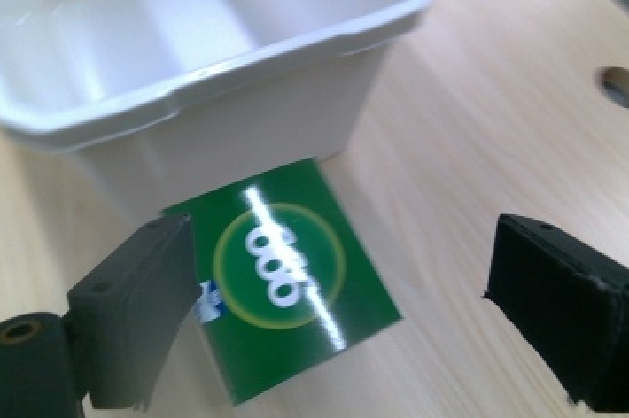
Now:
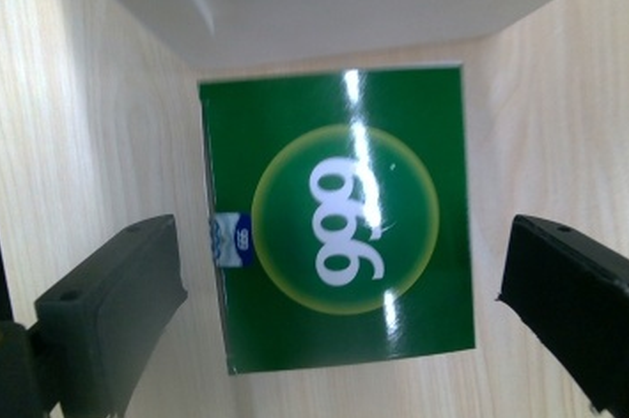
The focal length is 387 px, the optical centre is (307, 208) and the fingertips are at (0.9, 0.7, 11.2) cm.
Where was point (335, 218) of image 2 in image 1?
[273, 262]
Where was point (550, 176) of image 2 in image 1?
[424, 221]
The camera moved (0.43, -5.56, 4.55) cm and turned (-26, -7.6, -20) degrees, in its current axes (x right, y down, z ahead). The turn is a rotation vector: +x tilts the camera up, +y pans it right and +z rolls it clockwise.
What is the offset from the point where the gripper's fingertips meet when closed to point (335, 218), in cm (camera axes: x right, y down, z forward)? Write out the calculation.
Match in image 1: (273, 262)
Lens distortion: small
Corrected for the turn = (273, 262) rotated by (26, 7.6, 20) degrees = (339, 79)
Disparity in y = 79 - 218 = -139 px
Pixels from centre = 79 - 208 = -129 px
Depth = (focal length * move down - pixels from centre * move ahead) / disparity = (387 * (-5.56) - (-129) * 4.55) / (-139) = (-2151.72 - (-586.95)) / (-139) = -1564.77 / (-139) = 11.3 cm
Right of the camera = (x - centre x) * depth / focal length = (335 - 307) * 11.3 / 387 = 0.8 cm
Down from the camera = (y - centre y) * depth / focal length = (218 - 208) * 11.3 / 387 = 0.3 cm
Offset = (right, down, depth) - fingertips = (0.8, 0.3, 11.3) - (0.9, 0.7, 11.2) = (-0.1, -0.4, 0.1) cm
Between the fingers? yes
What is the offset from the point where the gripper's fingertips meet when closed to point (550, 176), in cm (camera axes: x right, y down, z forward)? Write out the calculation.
Match in image 1: (424, 221)
Lens distortion: small
Corrected for the turn = (424, 221) rotated by (26, 7.6, 20) degrees = (513, 91)
Disparity in y = 91 - 176 = -85 px
Pixels from centre = 91 - 208 = -117 px
Depth = (focal length * move down - pixels from centre * move ahead) / disparity = (387 * (-5.56) - (-117) * 4.55) / (-85) = (-2151.72 - (-532.35)) / (-85) = -1619.37 / (-85) = 19.1 cm
Right of the camera = (x - centre x) * depth / focal length = (550 - 307) * 19.1 / 387 = 12.0 cm
Down from the camera = (y - centre y) * depth / focal length = (176 - 208) * 19.1 / 387 = -1.6 cm
Offset = (right, down, depth) - fingertips = (12.0, -1.6, 19.1) - (0.9, 0.7, 11.2) = (11.1, -2.3, 7.9) cm
Between the fingers? no
